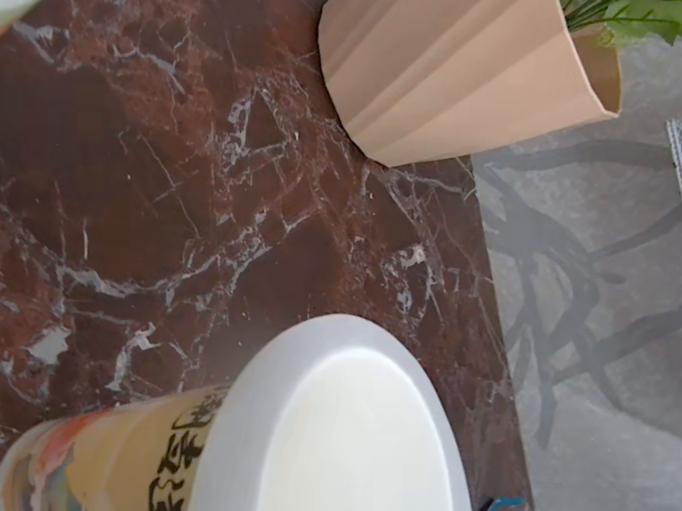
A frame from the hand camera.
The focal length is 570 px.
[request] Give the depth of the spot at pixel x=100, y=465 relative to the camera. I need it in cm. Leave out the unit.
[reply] 16.6
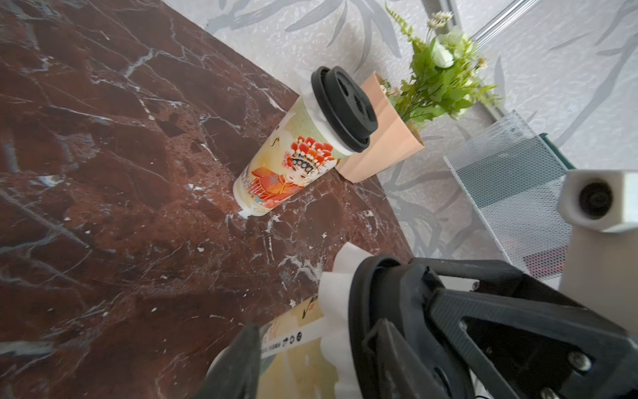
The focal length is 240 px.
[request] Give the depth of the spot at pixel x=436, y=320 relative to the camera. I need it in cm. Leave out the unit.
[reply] 12.1
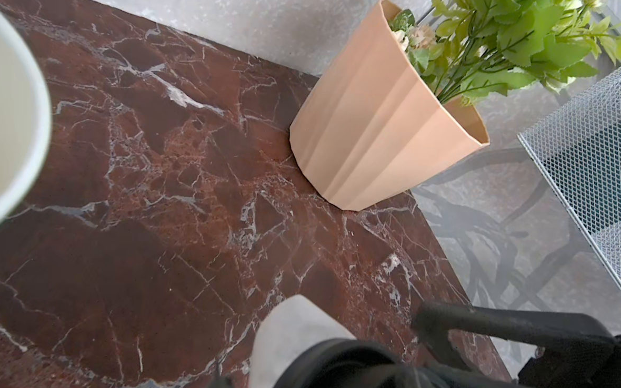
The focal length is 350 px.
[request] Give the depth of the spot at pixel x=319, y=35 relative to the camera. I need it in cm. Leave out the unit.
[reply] 59.0
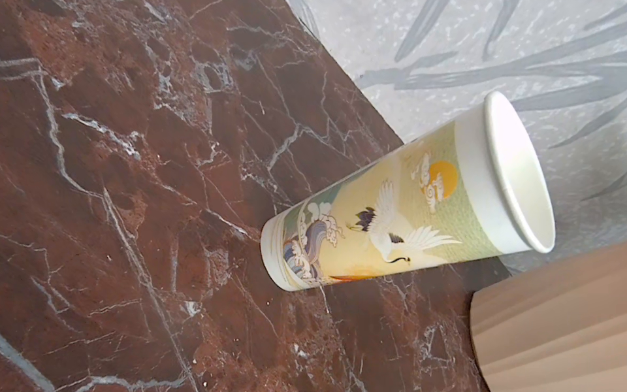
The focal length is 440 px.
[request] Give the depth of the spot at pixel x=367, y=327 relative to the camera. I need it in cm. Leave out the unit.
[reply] 44.7
